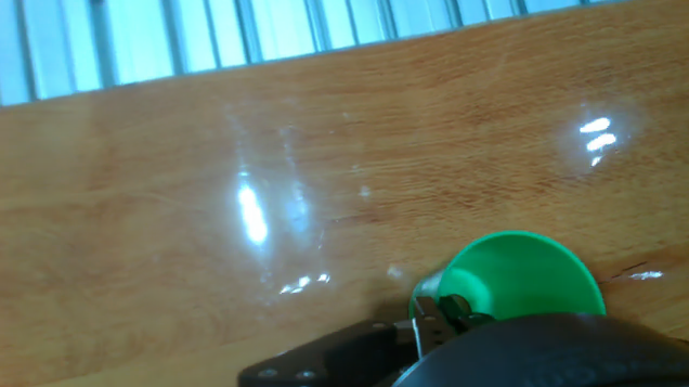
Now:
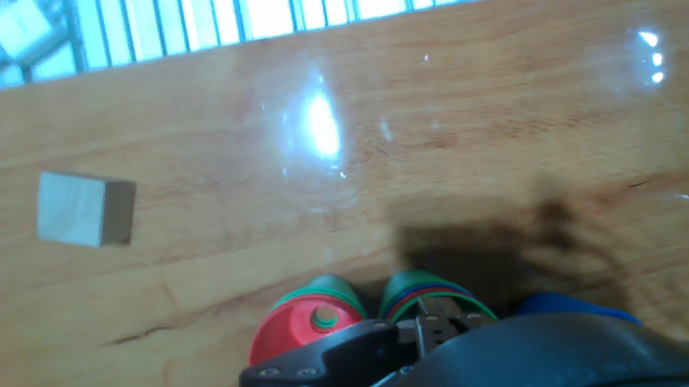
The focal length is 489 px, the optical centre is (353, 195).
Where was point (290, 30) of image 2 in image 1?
[170, 73]
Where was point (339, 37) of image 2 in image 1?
[235, 81]
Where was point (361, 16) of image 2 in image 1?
[264, 56]
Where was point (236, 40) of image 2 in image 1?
[97, 85]
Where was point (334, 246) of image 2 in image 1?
[226, 366]
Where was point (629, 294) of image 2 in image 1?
out of view
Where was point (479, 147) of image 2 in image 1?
[423, 221]
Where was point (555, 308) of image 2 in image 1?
out of view
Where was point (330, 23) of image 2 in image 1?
[223, 64]
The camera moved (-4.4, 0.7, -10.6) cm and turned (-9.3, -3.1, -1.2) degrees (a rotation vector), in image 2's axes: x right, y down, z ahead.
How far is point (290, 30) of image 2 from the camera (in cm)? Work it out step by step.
In image 1: (170, 73)
Lens distortion: small
With the camera's turn undone = (170, 73) rotated by (9.3, 3.1, 1.2) degrees = (194, -16)
Parallax in x = 194 - 290 = -96 px
Pixels from centre = 194 - 353 = -159 px
Depth = (focal length * move right - pixels from centre * move ahead) / parallax = (489 * (-4.4) - (-159) * (-10.6)) / (-96) = (-2151.6 - 1685.4) / (-96) = -3837 / (-96) = 40.0 cm
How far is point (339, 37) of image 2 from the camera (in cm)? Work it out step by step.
In image 1: (235, 81)
Lens distortion: small
With the camera's turn undone = (235, 81) rotated by (9.3, 3.1, 1.2) degrees = (261, -7)
Parallax in x = 261 - 339 = -78 px
Pixels from centre = 261 - 353 = -92 px
Depth = (focal length * move right - pixels from centre * move ahead) / parallax = (489 * (-4.4) - (-92) * (-10.6)) / (-78) = (-2151.6 - 975.2) / (-78) = -3126.8 / (-78) = 40.1 cm
